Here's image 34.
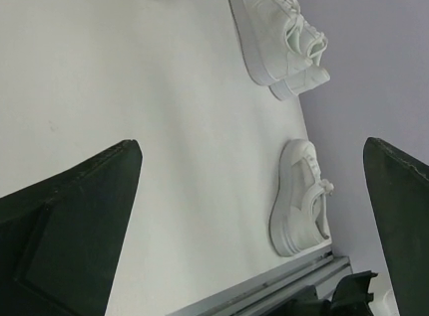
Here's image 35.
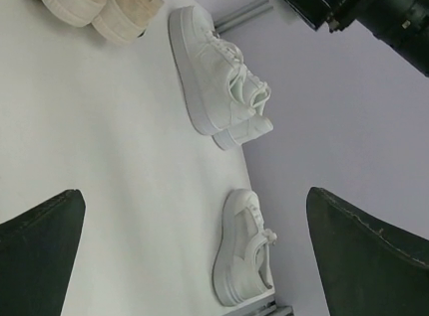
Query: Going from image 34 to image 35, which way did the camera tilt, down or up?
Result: up
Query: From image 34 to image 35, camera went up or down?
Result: up
